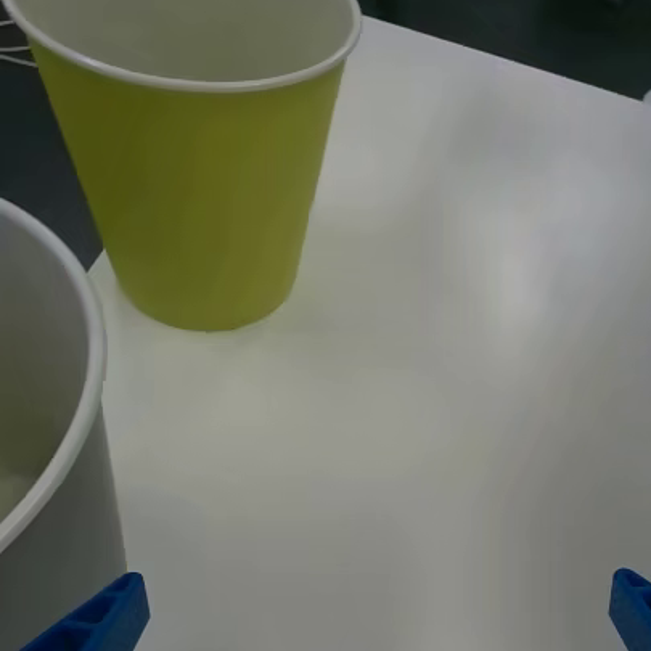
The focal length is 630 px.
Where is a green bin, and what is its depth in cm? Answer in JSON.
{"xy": [195, 164], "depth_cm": 37.3}
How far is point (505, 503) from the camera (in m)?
0.488
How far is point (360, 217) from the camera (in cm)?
64.2
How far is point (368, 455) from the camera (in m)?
0.490
